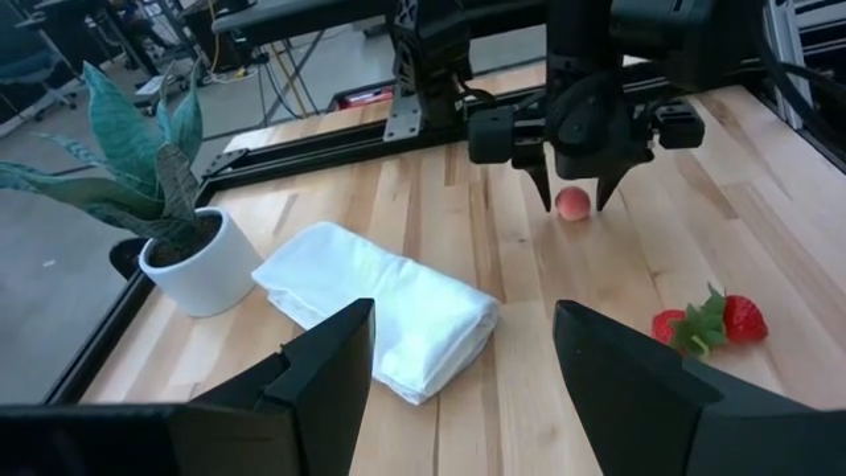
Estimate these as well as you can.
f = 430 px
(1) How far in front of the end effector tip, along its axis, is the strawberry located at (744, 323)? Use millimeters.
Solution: roughly 149 millimeters
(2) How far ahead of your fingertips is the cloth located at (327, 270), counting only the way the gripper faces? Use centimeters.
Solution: roughly 28 centimeters
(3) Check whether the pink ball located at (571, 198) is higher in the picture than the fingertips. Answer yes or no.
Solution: yes
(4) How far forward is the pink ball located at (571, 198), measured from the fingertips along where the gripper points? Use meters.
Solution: roughly 0.30 meters
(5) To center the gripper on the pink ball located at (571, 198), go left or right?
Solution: right
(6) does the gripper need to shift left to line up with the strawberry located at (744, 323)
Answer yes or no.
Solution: no
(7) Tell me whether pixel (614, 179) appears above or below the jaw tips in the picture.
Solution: above
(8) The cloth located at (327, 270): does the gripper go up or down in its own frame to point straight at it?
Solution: down
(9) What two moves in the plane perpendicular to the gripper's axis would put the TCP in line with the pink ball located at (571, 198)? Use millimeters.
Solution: right 126 millimeters and down 45 millimeters
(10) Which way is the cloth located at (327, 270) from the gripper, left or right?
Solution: left
